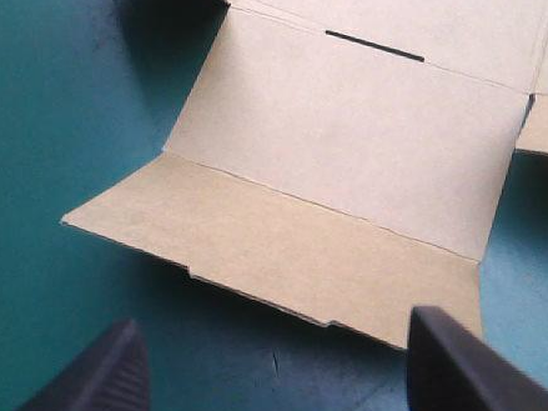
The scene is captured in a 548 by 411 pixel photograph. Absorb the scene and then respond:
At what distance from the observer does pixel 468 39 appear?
0.353 meters

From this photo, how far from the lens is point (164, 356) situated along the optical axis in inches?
12.06

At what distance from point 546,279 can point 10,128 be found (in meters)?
0.299

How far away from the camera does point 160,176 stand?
310mm

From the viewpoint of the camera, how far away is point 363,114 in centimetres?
34.3

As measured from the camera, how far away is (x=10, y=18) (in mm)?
378

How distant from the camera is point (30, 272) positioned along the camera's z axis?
1.065 feet

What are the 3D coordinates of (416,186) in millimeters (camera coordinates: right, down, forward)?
(75, -10, 328)

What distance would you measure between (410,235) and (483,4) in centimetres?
14.7

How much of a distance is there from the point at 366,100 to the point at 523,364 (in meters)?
0.157

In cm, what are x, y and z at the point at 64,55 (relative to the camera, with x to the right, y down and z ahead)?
(-12.5, -8.9, 36.7)

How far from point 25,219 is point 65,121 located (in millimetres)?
60

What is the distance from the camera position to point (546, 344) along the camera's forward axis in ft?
0.979

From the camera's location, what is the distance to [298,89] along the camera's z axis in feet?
1.150

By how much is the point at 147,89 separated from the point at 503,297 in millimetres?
223

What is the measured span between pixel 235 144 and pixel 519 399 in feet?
0.887

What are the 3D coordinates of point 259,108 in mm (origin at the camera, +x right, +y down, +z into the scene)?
(-8, -55, 348)

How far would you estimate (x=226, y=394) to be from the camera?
299 millimetres
